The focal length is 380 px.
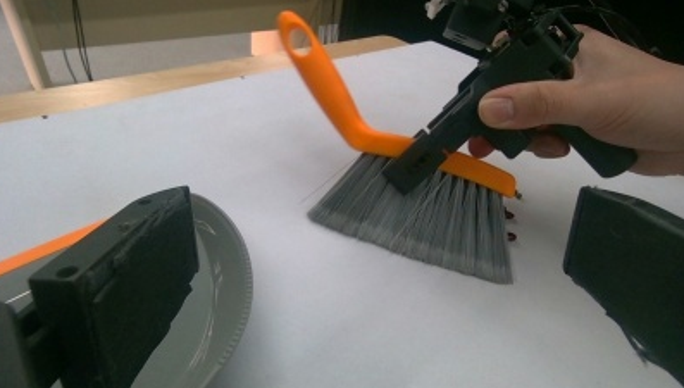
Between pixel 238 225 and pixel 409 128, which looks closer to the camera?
pixel 238 225

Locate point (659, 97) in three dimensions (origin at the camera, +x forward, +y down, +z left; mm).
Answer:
(192, -50, -164)

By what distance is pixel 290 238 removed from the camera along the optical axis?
0.254 metres

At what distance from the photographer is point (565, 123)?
0.689 feet

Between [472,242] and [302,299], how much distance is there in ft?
0.395

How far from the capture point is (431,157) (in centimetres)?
24.1

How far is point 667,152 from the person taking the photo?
0.212 metres

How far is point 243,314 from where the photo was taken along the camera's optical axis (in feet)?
0.555

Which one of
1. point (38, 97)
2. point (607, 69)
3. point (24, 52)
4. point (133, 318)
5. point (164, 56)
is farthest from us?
point (164, 56)

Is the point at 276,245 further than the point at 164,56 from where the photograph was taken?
No

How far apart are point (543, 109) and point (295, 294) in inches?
6.80

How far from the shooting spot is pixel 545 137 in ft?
0.800

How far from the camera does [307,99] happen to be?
0.427m

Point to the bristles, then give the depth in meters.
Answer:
(424, 214), 0.259 meters

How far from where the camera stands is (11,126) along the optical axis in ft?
1.016

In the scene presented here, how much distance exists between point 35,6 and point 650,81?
156.3 centimetres

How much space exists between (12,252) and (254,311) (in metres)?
0.144

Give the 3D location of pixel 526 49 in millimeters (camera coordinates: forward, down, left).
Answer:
(206, -80, -102)
